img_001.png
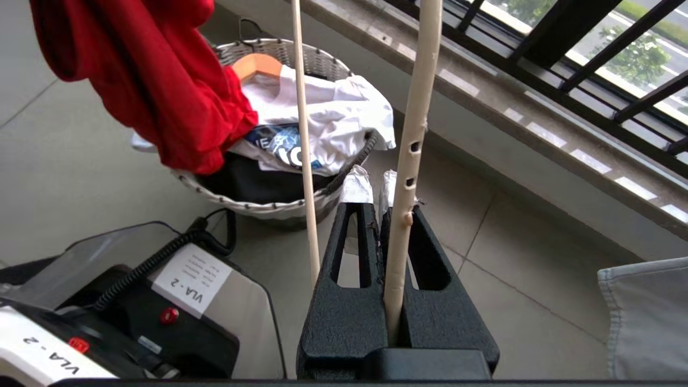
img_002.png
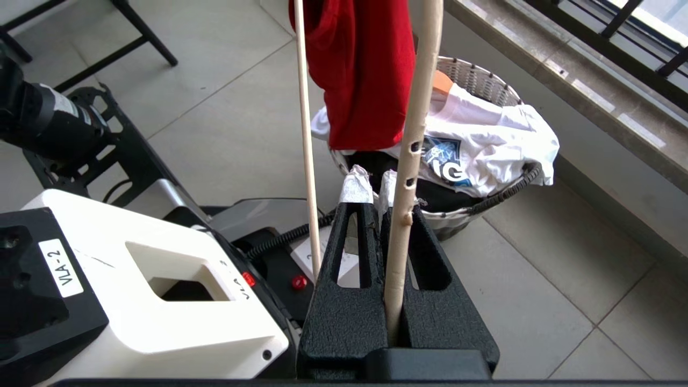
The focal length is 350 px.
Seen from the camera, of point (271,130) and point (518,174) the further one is point (271,130).
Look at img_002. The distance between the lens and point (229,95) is 45 inches.
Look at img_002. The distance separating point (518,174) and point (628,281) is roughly 22 inches.
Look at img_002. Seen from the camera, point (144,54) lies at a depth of 48 inches.
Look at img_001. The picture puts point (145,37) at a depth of 14 inches.
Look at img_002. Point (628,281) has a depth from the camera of 34 inches.
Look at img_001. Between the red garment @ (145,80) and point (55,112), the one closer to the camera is the red garment @ (145,80).
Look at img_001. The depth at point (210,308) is 23 inches.
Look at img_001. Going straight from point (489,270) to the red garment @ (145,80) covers 36 inches.
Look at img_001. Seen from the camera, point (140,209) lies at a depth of 35 inches.
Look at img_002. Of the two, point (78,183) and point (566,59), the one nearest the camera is point (78,183).
